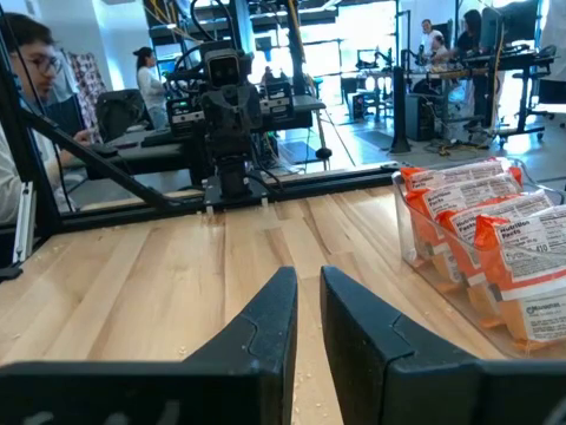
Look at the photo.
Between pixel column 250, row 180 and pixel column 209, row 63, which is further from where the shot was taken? Pixel column 250, row 180
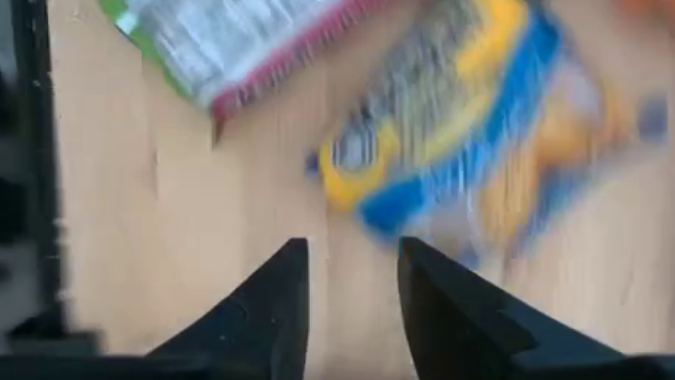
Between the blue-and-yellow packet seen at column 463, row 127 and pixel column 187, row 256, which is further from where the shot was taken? Pixel column 187, row 256
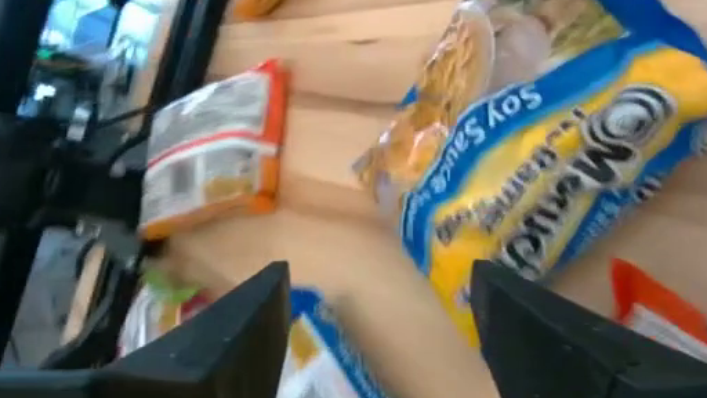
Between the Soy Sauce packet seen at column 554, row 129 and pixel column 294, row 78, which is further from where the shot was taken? Pixel column 294, row 78
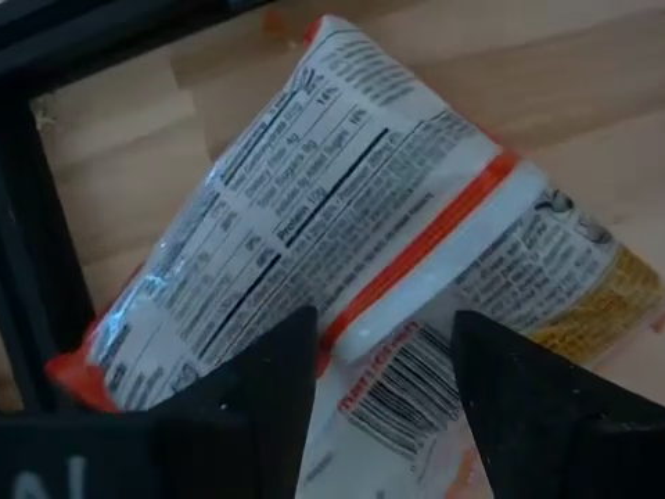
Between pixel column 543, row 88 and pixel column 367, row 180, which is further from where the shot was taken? Pixel column 543, row 88
